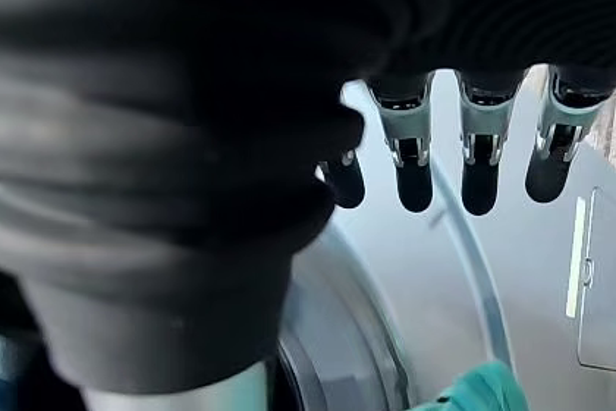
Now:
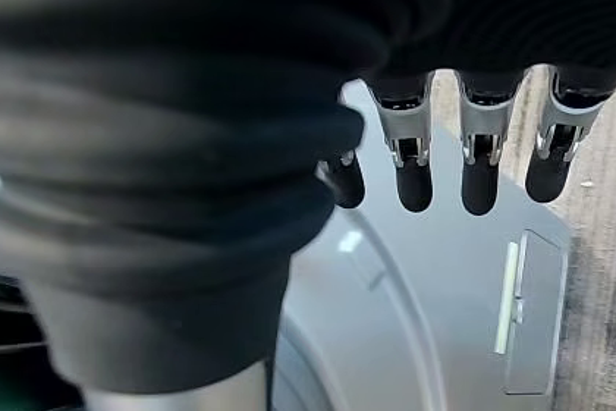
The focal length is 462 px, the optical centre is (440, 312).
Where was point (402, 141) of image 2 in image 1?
on the gripper
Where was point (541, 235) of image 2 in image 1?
[612, 196]
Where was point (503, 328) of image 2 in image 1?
[573, 289]
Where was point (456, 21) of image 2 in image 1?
on the gripper
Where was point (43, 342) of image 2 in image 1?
hidden
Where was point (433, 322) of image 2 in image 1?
[497, 270]
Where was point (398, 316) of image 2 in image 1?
[459, 259]
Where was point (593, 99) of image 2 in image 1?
on the gripper
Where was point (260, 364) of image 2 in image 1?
on the gripper
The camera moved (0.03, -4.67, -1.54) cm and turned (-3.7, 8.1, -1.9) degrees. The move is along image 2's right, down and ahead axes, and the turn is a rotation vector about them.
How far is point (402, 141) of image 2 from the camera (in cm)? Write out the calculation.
Same point in image 1: it moves with the camera, so can't triangulate
Depth ≈ 14.5 cm
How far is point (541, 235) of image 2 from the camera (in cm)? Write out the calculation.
Same point in image 1: (612, 196)
Lens distortion: small
With the camera's turn undone = (612, 196) rotated by (3.7, -8.1, 1.9) degrees = (547, 174)
Parallax in y = 174 - 235 = -61 px
Pixels from centre = 174 - 312 = -138 px
Depth = (focal length * move down - pixels from centre * move ahead) / parallax = (462 * (-4.67) - (-138) * (-1.54)) / (-61) = (-2157.54 - 212.52) / (-61) = -2370.06 / (-61) = 38.9 cm
